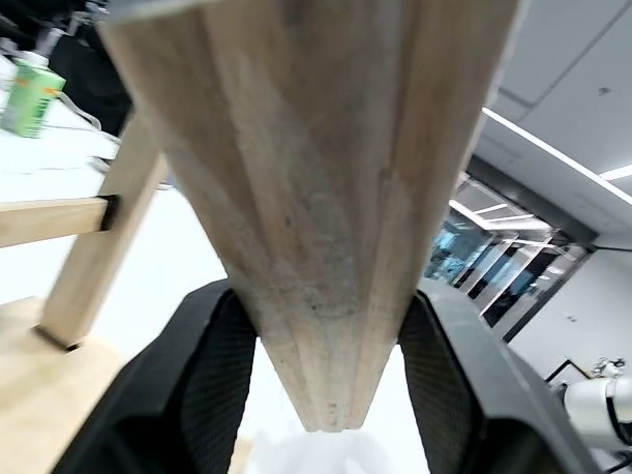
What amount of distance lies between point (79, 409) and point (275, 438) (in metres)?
0.185

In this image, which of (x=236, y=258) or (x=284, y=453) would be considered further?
(x=284, y=453)

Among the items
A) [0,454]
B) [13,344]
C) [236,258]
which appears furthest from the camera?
[13,344]

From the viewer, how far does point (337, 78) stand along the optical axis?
0.042 meters

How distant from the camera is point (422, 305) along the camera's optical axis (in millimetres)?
68

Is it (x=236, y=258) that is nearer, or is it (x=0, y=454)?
(x=236, y=258)

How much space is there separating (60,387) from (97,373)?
28 mm

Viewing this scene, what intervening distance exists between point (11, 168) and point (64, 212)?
0.414 metres

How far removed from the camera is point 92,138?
31.43 inches

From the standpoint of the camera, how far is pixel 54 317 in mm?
251

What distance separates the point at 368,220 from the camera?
0.056 metres

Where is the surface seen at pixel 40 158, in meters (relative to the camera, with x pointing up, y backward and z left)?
(0.135, -0.565, 0.478)

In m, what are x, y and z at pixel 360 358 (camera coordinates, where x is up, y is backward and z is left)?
(-0.035, -0.088, -0.013)

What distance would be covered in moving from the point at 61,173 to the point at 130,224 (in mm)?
437

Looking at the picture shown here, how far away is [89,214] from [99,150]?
0.654 metres

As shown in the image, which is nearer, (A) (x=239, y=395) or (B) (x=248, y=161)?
(B) (x=248, y=161)

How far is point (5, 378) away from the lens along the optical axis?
0.209 metres

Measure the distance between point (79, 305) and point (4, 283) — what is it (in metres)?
0.122

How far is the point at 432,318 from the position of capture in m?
0.063

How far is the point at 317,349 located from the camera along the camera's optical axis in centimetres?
8.3

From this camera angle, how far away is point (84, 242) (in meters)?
0.247

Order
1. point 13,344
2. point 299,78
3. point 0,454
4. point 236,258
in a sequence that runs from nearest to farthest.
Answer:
point 299,78
point 236,258
point 0,454
point 13,344

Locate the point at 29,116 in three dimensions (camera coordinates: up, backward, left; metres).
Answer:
(0.216, -0.587, 0.515)
